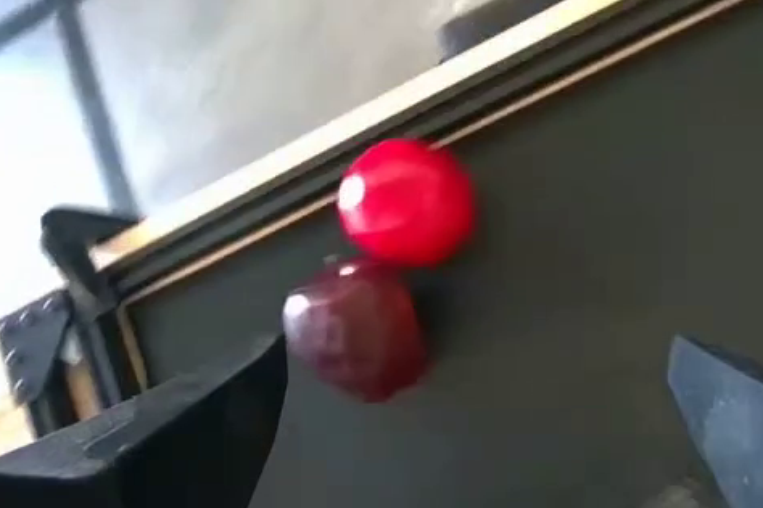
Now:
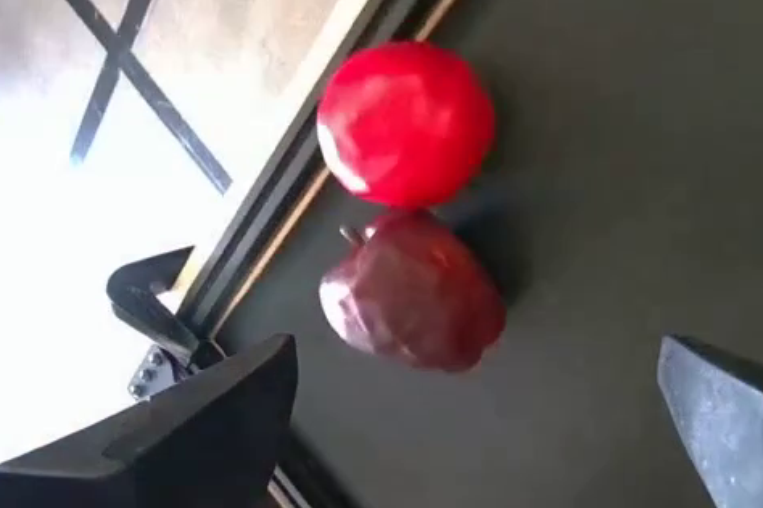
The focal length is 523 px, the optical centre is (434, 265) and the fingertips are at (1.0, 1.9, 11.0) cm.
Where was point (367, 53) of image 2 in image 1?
[405, 144]
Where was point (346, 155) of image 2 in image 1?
[365, 206]
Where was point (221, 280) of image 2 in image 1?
[170, 257]
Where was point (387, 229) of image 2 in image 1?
[370, 270]
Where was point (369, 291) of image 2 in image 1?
[341, 311]
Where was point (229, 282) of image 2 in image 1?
[178, 261]
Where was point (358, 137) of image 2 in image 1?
[380, 197]
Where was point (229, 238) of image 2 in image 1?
[200, 225]
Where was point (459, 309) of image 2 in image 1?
[396, 352]
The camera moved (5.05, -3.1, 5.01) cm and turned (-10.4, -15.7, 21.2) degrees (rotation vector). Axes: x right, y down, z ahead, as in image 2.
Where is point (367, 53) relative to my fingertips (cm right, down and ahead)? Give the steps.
Match in image 1: (405, 144)
Lens distortion: small
Without the rotation = (405, 144) rotated by (10.4, 15.7, -21.2) degrees = (486, 31)
Disparity in x = 486 - 367 = 119 px
Pixels from centre = 486 - 434 = 52 px
Depth = (focal length × move right - pixels from centre × move ahead) / disparity = (523 × 5.05 - 52 × 5.01) / 119 = (2641.15 - 260.52) / 119 = 2380.63 / 119 = 20.0 cm
Right of the camera = (x - centre x) × depth / focal length = (367 - 434) × 20.0 / 523 = -2.6 cm
Down from the camera = (y - centre y) × depth / focal length = (53 - 265) × 20.0 / 523 = -8.1 cm
From the fingertips = (right, down, depth) - fingertips = (-2.6, -8.1, 20.0) - (1.0, 1.9, 11.0) = (-3.6, -10.0, 9.0) cm
If I closed now, would that point be between the fingertips? no
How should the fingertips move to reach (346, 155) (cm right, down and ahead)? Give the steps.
Match in image 1: (365, 206)
Lens distortion: small
Without the rotation = (365, 206) rotated by (10.4, 15.7, -21.2) degrees = (471, 112)
Disparity in x = 471 - 346 = 125 px
Pixels from centre = 471 - 434 = 37 px
Depth = (focal length × move right - pixels from centre × move ahead) / disparity = (523 × 5.05 - 37 × 5.01) / 125 = (2641.15 - 185.37) / 125 = 2455.78 / 125 = 19.6 cm
Right of the camera = (x - centre x) × depth / focal length = (346 - 434) × 19.6 / 523 = -3.3 cm
Down from the camera = (y - centre y) × depth / focal length = (155 - 265) × 19.6 / 523 = -4.1 cm
From the fingertips = (right, down, depth) - fingertips = (-3.3, -4.1, 19.6) - (1.0, 1.9, 11.0) = (-4.3, -6.0, 8.6) cm
If I closed now, would that point be between the fingertips? no
